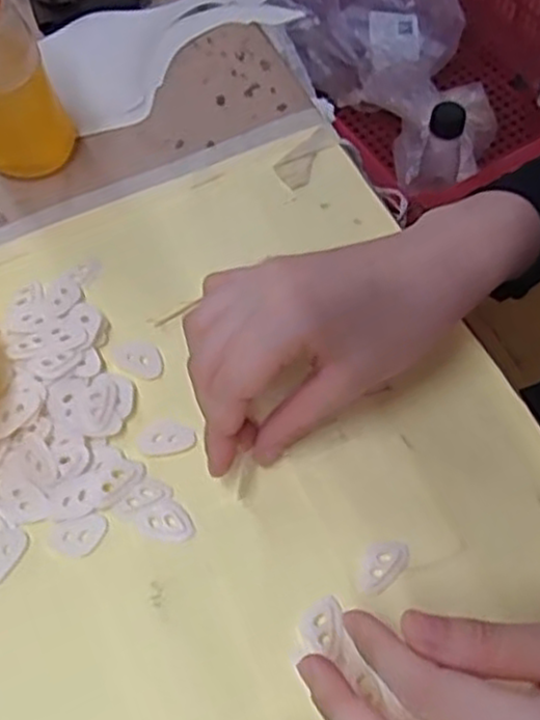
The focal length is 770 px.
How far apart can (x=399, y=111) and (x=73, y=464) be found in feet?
2.175

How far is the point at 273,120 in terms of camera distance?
44.6 cm

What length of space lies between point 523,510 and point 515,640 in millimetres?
87

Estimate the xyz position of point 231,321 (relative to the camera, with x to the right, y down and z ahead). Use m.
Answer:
(-0.016, -0.016, 0.320)

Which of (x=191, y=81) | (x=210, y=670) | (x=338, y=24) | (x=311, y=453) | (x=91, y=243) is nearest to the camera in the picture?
(x=210, y=670)

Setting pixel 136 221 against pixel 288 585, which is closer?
pixel 288 585

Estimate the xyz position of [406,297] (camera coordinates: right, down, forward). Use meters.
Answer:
(0.056, -0.026, 0.317)

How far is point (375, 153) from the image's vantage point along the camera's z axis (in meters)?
0.926

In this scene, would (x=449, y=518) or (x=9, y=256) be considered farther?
(x=9, y=256)

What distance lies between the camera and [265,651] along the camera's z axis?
31.2cm

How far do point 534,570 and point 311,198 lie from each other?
0.716 ft

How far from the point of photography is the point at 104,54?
47.7 centimetres

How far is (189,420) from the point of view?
0.358 metres

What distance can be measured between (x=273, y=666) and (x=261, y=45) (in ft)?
1.163

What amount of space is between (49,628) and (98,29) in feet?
1.174

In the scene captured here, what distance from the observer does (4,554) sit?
335 mm

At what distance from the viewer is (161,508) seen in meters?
0.337

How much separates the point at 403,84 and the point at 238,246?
1.840 ft

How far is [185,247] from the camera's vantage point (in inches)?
16.12

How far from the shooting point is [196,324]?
1.099 ft

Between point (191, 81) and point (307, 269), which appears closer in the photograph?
point (307, 269)

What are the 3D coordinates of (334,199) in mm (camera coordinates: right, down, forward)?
(35, -86, 415)

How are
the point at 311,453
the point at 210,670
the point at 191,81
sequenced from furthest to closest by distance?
the point at 191,81 → the point at 311,453 → the point at 210,670
